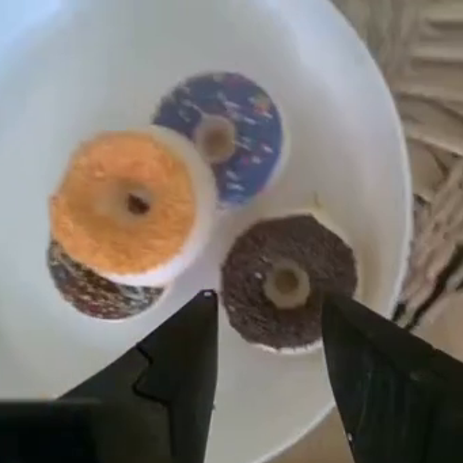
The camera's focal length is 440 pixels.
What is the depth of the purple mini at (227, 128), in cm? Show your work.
Physical size ≈ 4.5 cm
Edges: (187, 79), (269, 180)
Size in the image = √((269 - 187)² + (180 - 79)²) = 130 px
Depth = focal length · physical size / size in the image = 440 · 4.5 / 130 = 15.2 cm
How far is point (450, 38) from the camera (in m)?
0.157
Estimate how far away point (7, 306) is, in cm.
18.1
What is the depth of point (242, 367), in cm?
15.2
